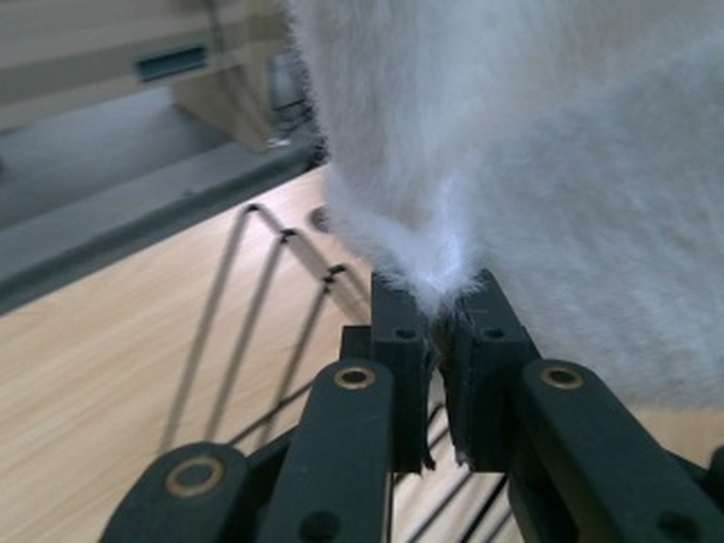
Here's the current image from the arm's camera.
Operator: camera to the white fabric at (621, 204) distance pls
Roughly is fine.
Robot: 11cm
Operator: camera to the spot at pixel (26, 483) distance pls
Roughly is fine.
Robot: 30cm
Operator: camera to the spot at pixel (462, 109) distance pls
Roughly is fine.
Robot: 10cm
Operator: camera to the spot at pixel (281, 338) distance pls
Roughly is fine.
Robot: 39cm
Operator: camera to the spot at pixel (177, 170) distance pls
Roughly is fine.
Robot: 163cm
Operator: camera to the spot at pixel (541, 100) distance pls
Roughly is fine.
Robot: 11cm
